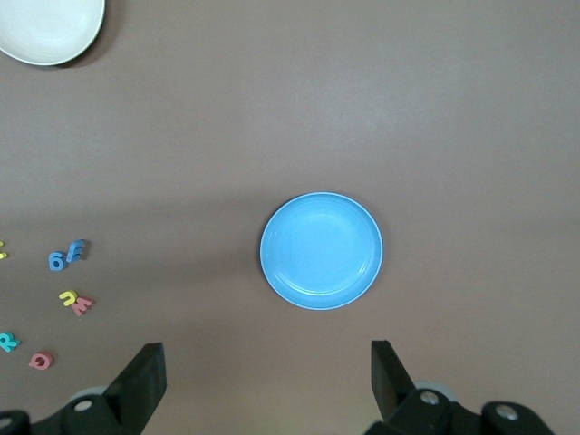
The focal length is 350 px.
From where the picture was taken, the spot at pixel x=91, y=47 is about 52.9 cm away.
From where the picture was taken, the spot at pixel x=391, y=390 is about 11.8 cm away.
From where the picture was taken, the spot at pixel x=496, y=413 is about 9.5 cm away.
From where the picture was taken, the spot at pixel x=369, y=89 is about 53.8 cm away.
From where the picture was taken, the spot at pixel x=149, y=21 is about 52.1 cm away.
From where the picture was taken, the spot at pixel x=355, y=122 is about 54.8 cm away.
